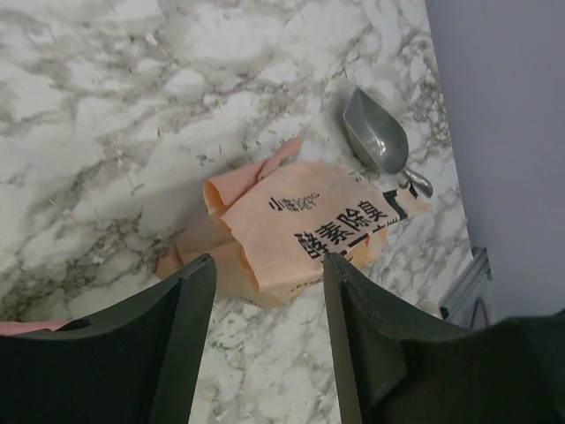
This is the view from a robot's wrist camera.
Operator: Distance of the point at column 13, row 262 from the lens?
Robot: around 10.3 inches
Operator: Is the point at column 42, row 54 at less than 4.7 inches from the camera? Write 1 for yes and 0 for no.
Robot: 0
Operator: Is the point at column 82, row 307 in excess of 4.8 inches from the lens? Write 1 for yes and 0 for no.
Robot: 1
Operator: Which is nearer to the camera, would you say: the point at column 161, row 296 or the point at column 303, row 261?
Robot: the point at column 161, row 296
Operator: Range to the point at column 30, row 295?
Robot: around 10.6 inches
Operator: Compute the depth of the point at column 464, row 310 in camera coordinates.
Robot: around 29.6 inches
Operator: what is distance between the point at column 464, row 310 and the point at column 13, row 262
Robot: around 31.2 inches
